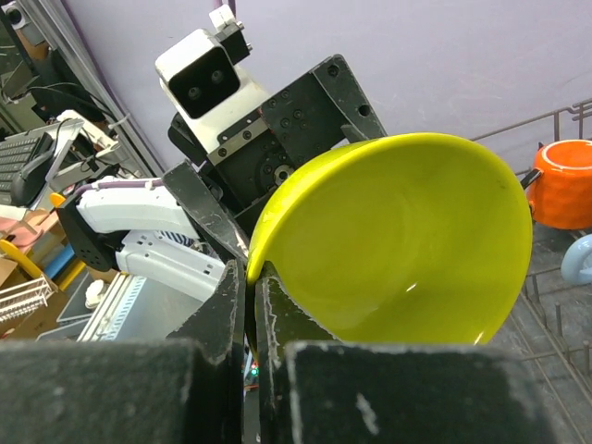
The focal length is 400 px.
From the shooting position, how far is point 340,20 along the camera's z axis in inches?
23.30

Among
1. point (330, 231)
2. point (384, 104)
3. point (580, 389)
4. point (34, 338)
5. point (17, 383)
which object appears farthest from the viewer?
point (34, 338)

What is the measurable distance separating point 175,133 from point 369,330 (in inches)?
9.81

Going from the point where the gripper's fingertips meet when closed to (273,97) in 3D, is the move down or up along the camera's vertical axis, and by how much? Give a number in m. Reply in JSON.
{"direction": "up", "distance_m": 0.097}

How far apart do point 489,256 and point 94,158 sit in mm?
773

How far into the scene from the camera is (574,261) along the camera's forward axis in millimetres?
432

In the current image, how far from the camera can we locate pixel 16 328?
2.27 metres

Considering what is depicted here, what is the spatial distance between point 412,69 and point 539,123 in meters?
0.22

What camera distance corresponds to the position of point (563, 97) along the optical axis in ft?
2.08

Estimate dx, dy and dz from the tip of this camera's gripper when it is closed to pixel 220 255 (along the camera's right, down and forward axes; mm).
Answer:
(-32, 4, 103)

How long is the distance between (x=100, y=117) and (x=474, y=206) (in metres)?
0.73

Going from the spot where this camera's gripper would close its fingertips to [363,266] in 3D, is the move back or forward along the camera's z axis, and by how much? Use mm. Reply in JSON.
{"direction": "forward", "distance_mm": 43}

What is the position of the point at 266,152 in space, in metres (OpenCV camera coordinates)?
(-0.021, -0.048, 0.278)

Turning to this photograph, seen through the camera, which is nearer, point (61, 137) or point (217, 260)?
point (217, 260)

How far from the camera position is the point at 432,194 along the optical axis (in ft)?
0.56

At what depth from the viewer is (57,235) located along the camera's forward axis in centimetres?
295.6

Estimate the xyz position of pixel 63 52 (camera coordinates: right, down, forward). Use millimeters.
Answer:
(-396, -290, 642)

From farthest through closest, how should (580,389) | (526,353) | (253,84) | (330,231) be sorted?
(526,353) → (580,389) → (253,84) → (330,231)

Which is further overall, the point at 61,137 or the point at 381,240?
the point at 61,137

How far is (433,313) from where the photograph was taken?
186 millimetres

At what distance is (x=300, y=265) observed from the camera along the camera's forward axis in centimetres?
17.8

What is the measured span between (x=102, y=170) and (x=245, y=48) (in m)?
0.62

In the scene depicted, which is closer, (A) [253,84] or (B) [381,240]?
(B) [381,240]

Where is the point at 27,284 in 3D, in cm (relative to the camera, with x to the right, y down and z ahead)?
(-176.1, 41.0, 244.7)

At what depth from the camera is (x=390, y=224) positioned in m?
0.18

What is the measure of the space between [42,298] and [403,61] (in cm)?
254.9

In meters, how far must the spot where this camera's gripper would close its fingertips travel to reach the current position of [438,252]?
0.09
